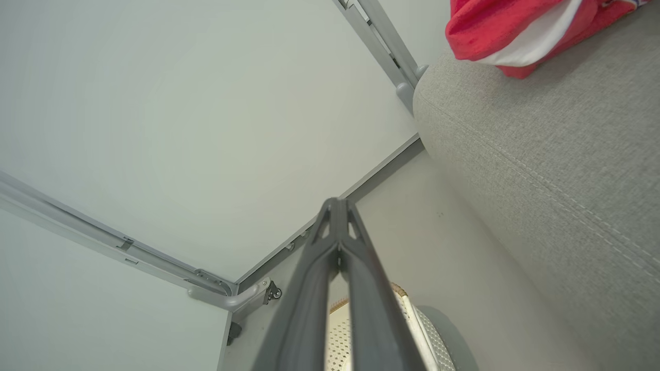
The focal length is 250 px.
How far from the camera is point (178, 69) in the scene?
59.9 centimetres

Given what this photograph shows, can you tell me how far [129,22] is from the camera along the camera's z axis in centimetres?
53.2

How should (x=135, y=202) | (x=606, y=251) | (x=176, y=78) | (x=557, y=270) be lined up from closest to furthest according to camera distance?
(x=606, y=251) → (x=557, y=270) → (x=176, y=78) → (x=135, y=202)

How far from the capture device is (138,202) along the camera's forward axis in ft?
2.54

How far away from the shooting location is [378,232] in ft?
2.44

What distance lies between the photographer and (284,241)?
3.086 ft

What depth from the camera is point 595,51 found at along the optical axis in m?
0.19

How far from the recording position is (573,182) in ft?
0.59

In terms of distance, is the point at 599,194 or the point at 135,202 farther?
the point at 135,202

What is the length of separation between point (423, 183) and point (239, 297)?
738mm

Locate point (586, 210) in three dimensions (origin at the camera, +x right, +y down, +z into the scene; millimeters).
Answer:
(179, 17, 170)

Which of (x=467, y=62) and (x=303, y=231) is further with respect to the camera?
(x=303, y=231)

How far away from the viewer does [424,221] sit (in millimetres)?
656

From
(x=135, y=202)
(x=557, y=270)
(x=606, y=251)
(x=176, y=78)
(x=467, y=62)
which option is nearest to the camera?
(x=606, y=251)

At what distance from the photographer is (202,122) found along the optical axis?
67.4 centimetres

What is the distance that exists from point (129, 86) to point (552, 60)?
2.635 feet

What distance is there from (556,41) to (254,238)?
0.91 meters

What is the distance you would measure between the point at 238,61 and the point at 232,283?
836 millimetres

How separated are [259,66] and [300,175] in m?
0.33

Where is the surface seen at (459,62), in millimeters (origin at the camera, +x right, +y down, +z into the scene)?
(177, -169, 342)

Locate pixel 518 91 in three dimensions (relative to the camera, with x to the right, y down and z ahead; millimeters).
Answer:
(184, -92, 241)

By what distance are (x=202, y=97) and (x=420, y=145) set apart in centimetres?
66.6

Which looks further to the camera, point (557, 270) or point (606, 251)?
point (557, 270)
